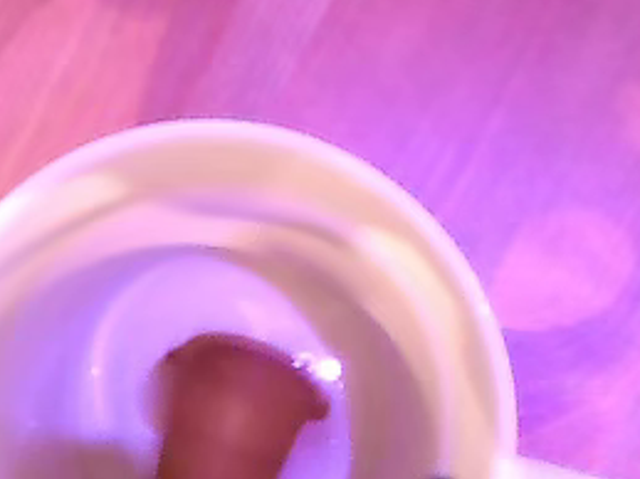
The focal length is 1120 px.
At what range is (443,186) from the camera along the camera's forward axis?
0.760 feet

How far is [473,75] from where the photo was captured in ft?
0.772

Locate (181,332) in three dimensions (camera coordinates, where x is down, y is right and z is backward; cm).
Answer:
(1.8, -2.6, -21.1)

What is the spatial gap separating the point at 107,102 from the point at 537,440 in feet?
0.362

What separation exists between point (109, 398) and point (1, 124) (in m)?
0.064

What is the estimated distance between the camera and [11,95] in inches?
9.07

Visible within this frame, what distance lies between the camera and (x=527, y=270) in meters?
0.230

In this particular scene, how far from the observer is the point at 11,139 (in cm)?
22.9

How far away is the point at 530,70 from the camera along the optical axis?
0.774 feet

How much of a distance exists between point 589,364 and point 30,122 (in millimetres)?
123

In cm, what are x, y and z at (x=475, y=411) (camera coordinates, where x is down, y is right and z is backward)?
(2.4, 2.1, -15.7)

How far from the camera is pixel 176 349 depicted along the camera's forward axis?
210 mm

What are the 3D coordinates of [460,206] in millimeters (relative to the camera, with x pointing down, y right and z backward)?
(-7, 28, -231)

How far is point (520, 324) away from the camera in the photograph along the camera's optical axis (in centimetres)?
22.9

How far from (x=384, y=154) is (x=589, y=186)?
1.63 inches

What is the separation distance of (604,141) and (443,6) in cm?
4.3

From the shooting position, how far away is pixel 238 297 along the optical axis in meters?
0.212

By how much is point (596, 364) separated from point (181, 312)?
3.26 inches
